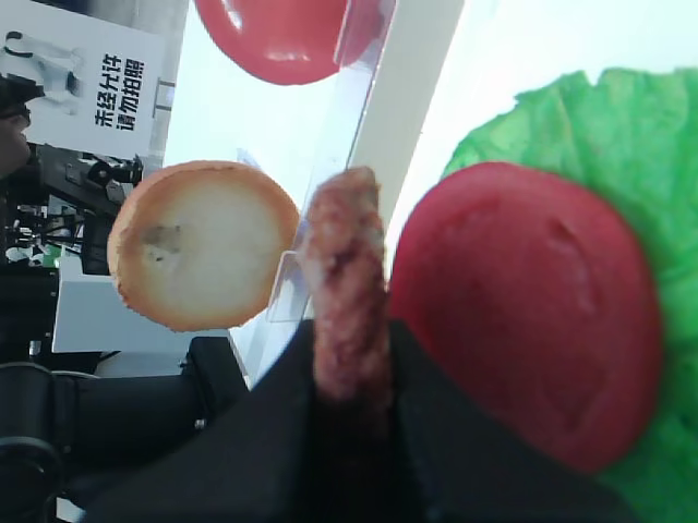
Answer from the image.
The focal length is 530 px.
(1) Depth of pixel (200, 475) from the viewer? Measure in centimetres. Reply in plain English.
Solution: It's about 6.1 cm away.
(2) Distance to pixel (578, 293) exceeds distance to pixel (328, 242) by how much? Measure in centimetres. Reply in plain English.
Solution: Roughly 2.8 cm farther from the camera.
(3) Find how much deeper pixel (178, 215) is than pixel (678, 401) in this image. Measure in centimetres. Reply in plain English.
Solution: About 15.0 cm further away.
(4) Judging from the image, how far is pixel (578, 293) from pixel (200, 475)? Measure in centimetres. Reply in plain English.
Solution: approx 8.8 cm
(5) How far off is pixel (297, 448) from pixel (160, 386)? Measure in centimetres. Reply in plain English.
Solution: I get 38.8 cm.
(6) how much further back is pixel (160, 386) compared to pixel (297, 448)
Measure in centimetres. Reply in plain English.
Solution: 35.0 cm more distance.
